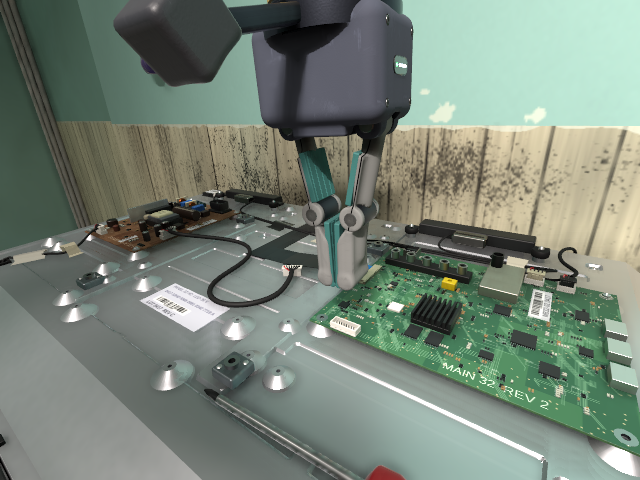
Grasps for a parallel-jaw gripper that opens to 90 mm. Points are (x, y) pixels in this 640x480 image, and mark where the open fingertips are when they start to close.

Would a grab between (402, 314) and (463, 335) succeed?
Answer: Yes

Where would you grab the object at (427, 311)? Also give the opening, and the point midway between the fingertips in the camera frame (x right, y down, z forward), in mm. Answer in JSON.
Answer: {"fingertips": [[403, 305], [473, 327]], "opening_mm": 51, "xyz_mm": [85, 56, 240]}

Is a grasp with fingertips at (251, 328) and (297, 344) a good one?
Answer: No

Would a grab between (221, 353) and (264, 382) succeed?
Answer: Yes

